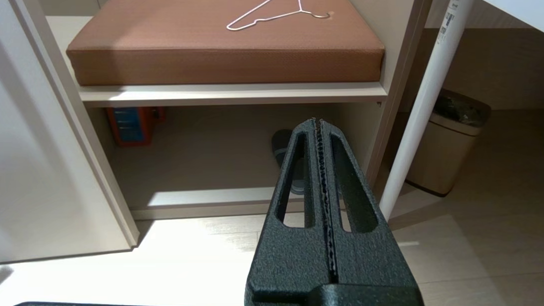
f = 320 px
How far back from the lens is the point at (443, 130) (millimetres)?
Approximately 919 mm.
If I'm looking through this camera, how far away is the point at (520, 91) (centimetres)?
It's roughly 139.0 cm from the lens.
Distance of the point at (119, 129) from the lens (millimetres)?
Its depth is about 1060 mm.
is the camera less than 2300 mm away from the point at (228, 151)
Yes.
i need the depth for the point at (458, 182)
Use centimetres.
Estimated at 109.5 cm.
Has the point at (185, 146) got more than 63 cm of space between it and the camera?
Yes.
